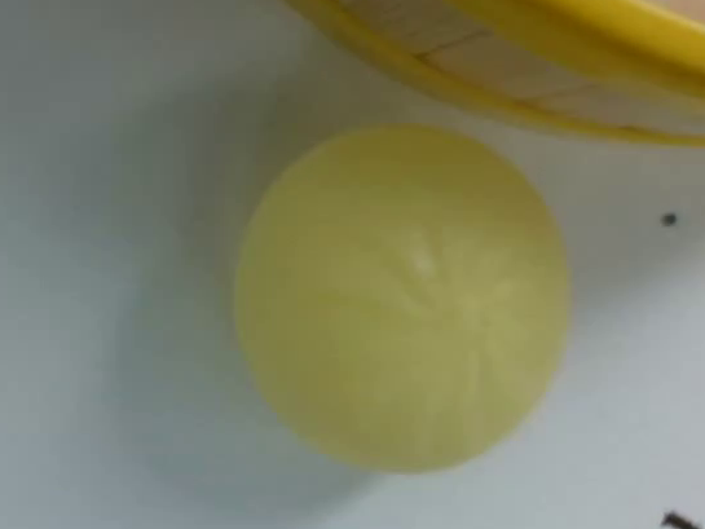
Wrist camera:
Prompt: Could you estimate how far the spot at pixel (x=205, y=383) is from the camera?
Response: ~7.8 inches.

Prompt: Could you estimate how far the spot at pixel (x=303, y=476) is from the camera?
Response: ~8.0 inches.

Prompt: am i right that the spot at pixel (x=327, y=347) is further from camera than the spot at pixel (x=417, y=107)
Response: No.

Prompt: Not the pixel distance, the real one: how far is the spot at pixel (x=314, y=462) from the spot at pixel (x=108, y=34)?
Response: ~3.2 inches.

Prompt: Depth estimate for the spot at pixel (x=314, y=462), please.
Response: ~8.0 inches.

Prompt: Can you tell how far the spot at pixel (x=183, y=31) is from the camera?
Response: ~7.7 inches.

